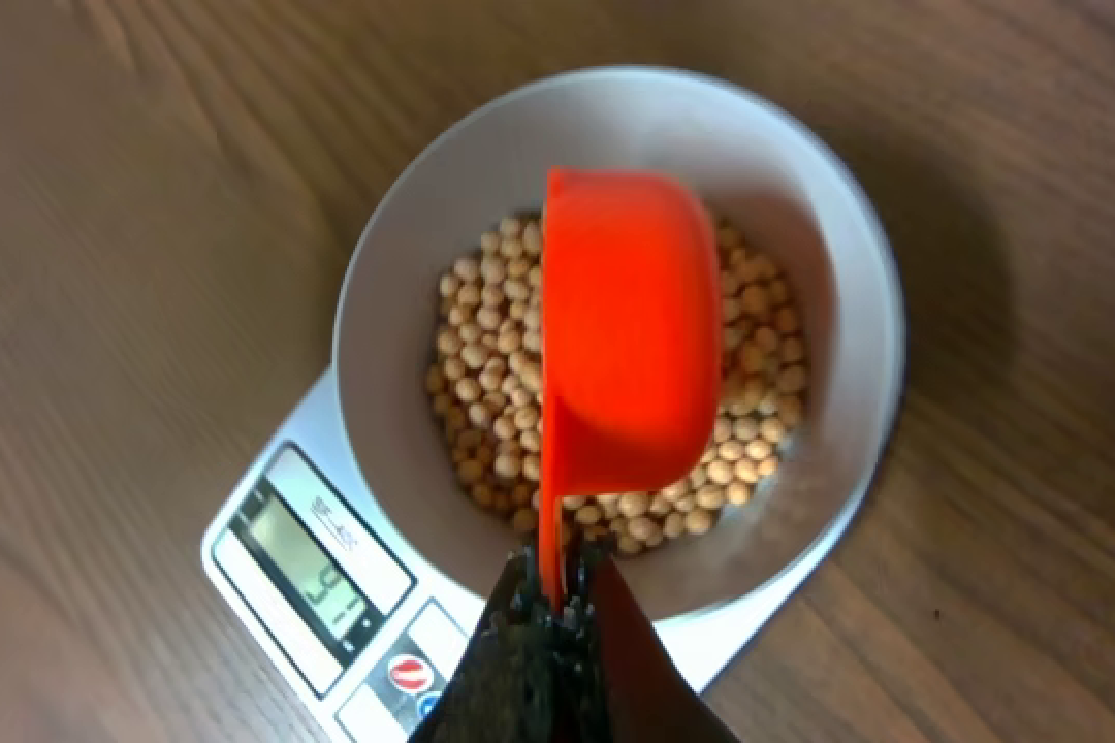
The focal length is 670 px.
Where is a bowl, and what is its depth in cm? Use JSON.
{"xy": [674, 122], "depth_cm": 15.3}
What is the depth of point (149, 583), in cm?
26.2
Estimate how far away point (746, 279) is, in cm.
17.0
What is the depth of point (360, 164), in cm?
26.6
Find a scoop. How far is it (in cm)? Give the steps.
Pixel: (632, 289)
Edges: (545, 388), (720, 390)
Apparent span = √((720 - 545)² + (390 - 388)²) = 175 px
Real span ≈ 2.8 cm
Depth = focal length × real span / apparent span = 670 × 2.8 / 175 = 10.7 cm
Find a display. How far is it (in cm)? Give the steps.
Pixel: (310, 570)
Edges: (260, 510), (352, 622)
Apparent span = √((352 - 260)² + (622 - 510)²) = 145 px
Real span ≈ 5.1 cm
Depth = focal length × real span / apparent span = 670 × 5.1 / 145 = 23.6 cm
